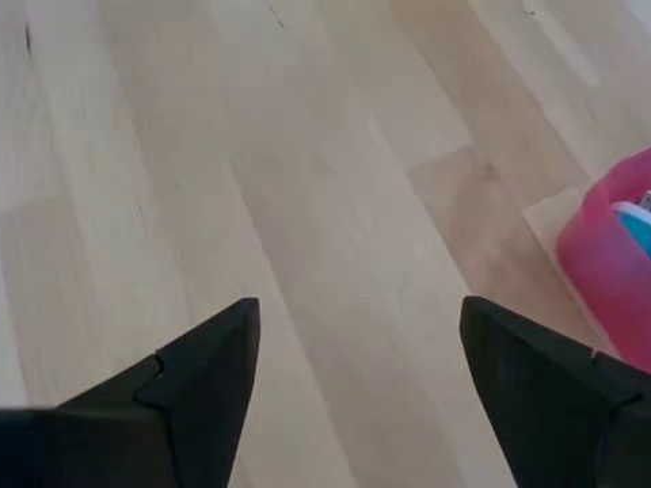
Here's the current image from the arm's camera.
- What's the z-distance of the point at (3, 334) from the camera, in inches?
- 9.3 in
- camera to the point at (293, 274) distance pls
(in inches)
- 9.5 in
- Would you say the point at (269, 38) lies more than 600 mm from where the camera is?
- no
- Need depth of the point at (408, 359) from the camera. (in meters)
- 0.225 m
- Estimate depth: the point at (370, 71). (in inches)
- 11.1 in
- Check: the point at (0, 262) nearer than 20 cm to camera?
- no
